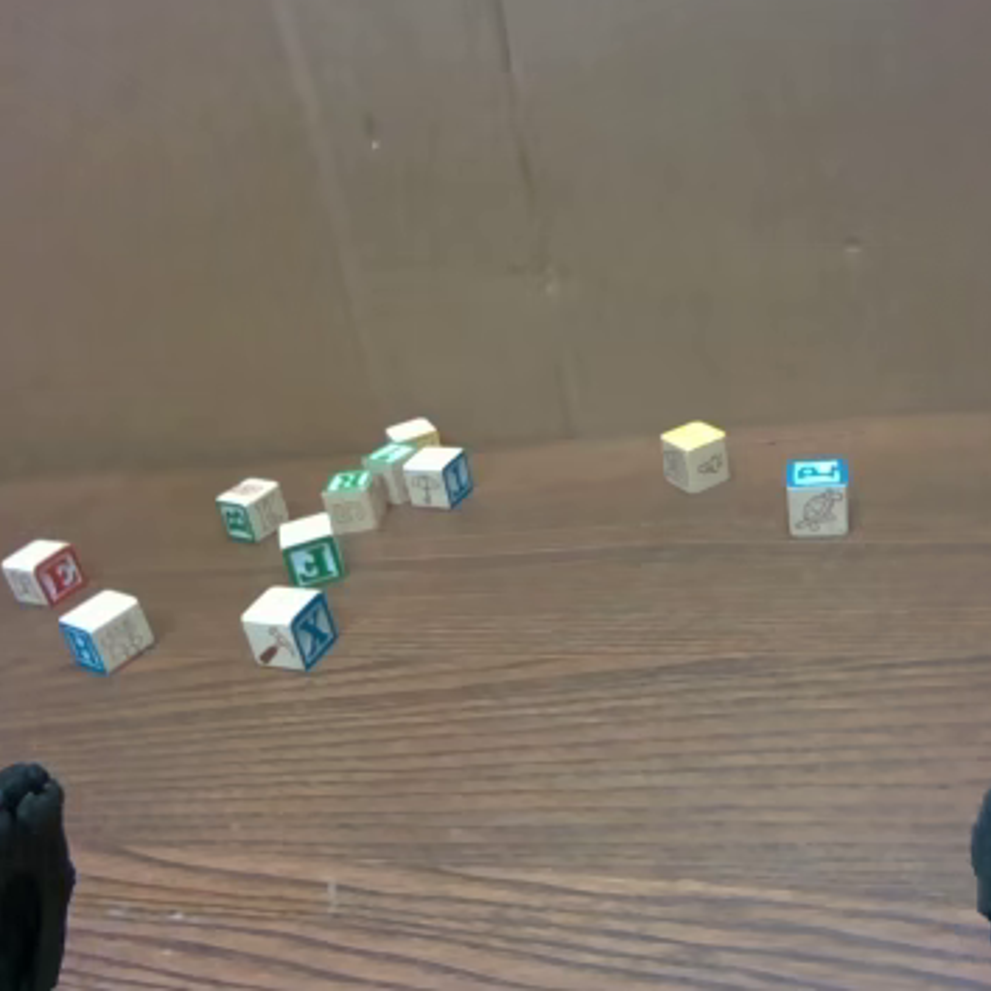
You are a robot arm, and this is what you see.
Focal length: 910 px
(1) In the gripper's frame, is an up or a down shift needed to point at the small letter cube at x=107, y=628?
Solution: down
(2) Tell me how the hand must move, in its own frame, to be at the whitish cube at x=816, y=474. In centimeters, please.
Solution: right by 14.0 cm, down by 12.2 cm and forward by 36.4 cm
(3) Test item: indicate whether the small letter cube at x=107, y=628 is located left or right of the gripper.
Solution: left
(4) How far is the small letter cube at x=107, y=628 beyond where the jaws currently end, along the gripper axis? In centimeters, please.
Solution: approx. 32.7 cm
